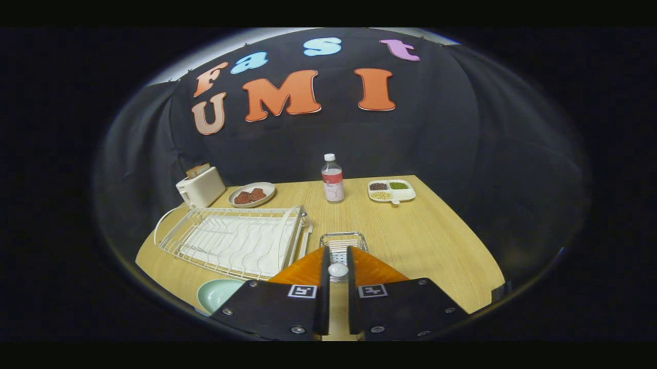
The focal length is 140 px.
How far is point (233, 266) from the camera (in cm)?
28.0
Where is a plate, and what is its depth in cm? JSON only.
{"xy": [218, 293], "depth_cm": 17.7}
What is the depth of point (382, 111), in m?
0.54
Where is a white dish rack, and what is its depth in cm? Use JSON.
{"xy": [235, 238], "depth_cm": 36.5}
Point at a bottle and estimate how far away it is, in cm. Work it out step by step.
Pixel: (332, 179)
Opposite edges: (330, 153), (334, 202)
Span in pixels = √((334 − 330)² + (202 − 153)²) = 49 px
Actual span ≈ 16.4 cm
Depth = focal length × actual span ÷ span in pixels = 140 × 16.4 ÷ 49 = 46.9 cm
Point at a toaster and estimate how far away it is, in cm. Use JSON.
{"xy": [199, 187], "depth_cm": 45.9}
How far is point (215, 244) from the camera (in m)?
0.34
